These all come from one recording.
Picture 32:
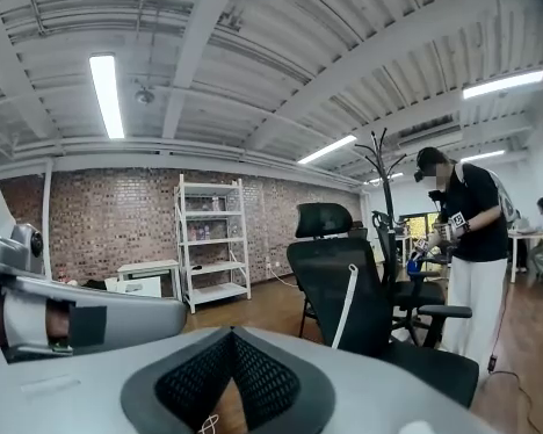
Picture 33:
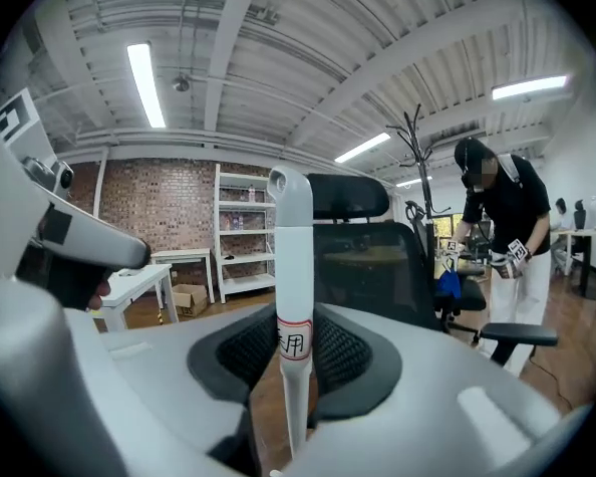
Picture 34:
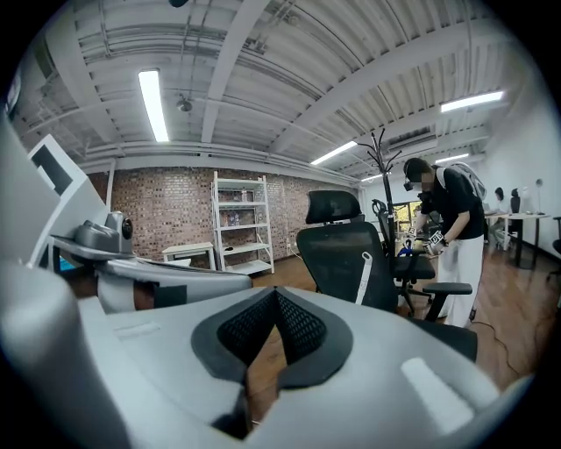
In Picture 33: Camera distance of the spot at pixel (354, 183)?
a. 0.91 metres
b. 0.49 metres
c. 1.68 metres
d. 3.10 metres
b. 0.49 metres
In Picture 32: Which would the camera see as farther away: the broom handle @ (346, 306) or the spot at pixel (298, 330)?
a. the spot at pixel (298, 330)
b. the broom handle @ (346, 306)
a. the spot at pixel (298, 330)
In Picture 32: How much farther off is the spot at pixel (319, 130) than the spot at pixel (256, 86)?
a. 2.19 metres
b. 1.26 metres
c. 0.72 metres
b. 1.26 metres
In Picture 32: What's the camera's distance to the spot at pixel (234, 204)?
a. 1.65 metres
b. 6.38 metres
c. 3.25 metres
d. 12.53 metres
c. 3.25 metres
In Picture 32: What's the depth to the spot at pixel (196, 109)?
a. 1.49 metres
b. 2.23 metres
b. 2.23 metres
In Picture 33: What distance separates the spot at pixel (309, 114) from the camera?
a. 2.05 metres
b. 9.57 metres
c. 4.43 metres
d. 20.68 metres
a. 2.05 metres
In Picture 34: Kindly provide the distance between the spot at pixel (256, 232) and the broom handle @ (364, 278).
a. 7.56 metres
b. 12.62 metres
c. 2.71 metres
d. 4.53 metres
c. 2.71 metres
